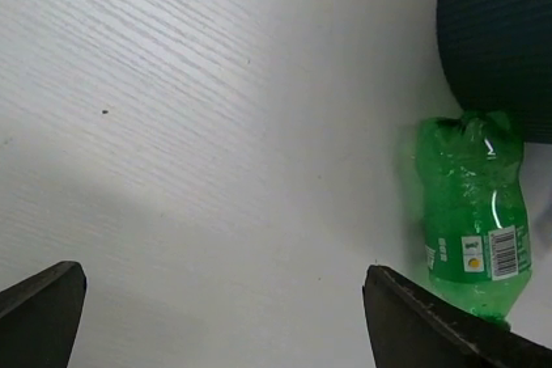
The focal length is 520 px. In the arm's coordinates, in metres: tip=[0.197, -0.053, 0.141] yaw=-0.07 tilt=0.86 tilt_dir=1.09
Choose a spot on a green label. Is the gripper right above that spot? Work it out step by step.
Green label: at (468, 258)
Spot straight below the gripper: (125, 221)
Offset right in the image: about 0.190 m
Offset up in the image: about -0.026 m
Image right, in the arm's axes = (cos(yaw), sin(yaw)) = (cos(-0.07), sin(-0.07)) = (0.998, -0.070)
Image up, in the arm's axes = (-sin(yaw), cos(yaw)) = (0.070, 0.998)
Move = offset right * image right + offset up * image up = 0.190 * (0.998, -0.070) + (-0.026) * (0.070, 0.998) = (0.188, -0.039) m
Goal = tip + move = (0.197, -0.053) + (0.188, -0.039) = (0.385, -0.092) m
Distance to move = sqrt(0.188^2 + (-0.039)^2) = 0.192 m
Lined up (within 0.02 m)? 0.192 >= 0.02, so no
